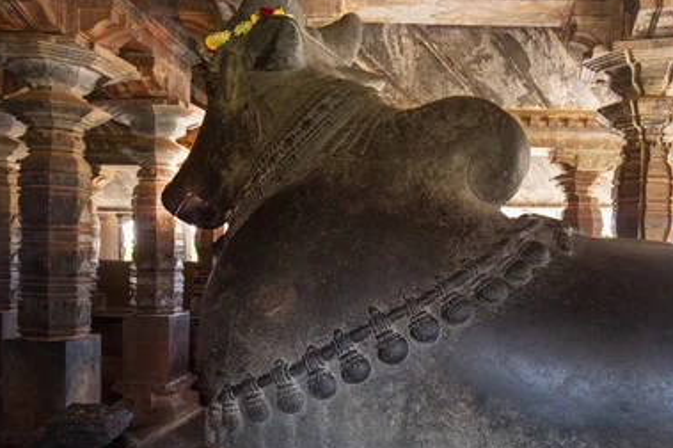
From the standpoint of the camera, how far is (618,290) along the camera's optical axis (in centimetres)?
143

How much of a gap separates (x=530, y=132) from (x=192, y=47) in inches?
169

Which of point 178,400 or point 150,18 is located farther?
point 178,400

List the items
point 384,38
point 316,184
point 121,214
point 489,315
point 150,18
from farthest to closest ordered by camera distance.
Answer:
point 121,214, point 384,38, point 150,18, point 316,184, point 489,315

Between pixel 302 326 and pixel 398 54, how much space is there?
21.5 ft

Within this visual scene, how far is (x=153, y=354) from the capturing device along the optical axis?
6.31m

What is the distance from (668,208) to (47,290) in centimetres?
486

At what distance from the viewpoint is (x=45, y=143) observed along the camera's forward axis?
4571 millimetres

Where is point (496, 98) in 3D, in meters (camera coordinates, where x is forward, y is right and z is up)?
(7.87, 2.03, 1.57)

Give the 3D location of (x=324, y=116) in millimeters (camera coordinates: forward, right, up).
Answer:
(1807, -31, 301)

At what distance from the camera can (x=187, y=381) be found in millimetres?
6638

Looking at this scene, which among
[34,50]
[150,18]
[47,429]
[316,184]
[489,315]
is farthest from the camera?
[150,18]

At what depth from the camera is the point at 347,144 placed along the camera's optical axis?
69.7 inches

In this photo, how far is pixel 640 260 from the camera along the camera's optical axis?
1517mm

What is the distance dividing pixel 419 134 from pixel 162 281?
5333mm

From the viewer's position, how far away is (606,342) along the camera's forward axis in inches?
53.6

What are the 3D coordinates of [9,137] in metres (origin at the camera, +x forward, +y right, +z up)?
(7.06, -3.41, 0.89)

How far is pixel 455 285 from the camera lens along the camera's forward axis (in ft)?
4.83

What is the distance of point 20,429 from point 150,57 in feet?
9.94

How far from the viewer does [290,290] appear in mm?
1529

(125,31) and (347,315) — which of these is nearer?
(347,315)

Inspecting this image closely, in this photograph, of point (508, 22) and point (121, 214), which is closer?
point (508, 22)

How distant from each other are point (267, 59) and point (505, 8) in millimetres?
3367
